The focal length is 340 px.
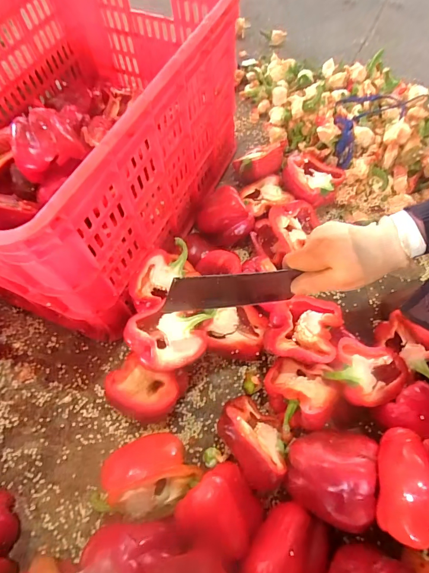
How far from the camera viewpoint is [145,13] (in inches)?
23.01

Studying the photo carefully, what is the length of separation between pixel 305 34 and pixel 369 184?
61.2cm

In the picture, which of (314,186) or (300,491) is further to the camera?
(314,186)

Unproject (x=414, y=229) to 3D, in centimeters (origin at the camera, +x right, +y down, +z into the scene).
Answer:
(20.5, -5.8, 33.3)

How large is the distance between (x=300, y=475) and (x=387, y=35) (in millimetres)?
1254

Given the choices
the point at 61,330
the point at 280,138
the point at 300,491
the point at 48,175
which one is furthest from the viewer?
the point at 280,138

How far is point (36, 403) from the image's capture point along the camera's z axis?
52.0cm

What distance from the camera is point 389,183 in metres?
0.628

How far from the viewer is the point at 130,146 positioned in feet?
1.244

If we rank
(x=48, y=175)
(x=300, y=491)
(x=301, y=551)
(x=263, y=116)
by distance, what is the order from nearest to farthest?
(x=301, y=551), (x=300, y=491), (x=48, y=175), (x=263, y=116)

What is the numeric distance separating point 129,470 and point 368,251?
0.360 m

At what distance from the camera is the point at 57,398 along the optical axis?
52.0 centimetres

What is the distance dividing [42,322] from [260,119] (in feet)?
2.064

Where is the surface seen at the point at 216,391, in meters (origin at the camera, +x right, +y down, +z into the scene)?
(0.005, 0.159, 0.513)

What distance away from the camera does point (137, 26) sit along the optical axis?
609mm

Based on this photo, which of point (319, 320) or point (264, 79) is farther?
point (264, 79)

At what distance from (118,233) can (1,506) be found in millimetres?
368

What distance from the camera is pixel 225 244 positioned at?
60.9 cm

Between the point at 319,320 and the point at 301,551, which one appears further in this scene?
the point at 319,320

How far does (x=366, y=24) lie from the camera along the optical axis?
0.986 metres

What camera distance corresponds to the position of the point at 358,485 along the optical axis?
14.71 inches

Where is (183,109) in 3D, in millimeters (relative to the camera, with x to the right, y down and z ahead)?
(-42, -245, 469)

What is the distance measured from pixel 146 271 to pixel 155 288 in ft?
0.101
